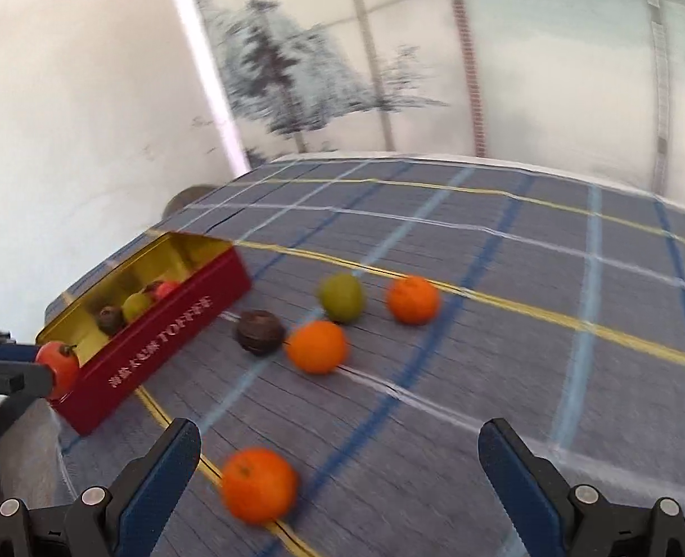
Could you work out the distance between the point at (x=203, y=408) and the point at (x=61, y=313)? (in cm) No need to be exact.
About 27 centimetres

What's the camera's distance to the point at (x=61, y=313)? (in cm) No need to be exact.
About 32 centimetres

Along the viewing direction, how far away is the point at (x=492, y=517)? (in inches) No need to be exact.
About 5 inches

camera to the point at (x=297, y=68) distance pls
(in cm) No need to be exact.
About 130 centimetres

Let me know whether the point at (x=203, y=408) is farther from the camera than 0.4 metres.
No

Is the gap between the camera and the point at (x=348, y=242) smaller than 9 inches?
No

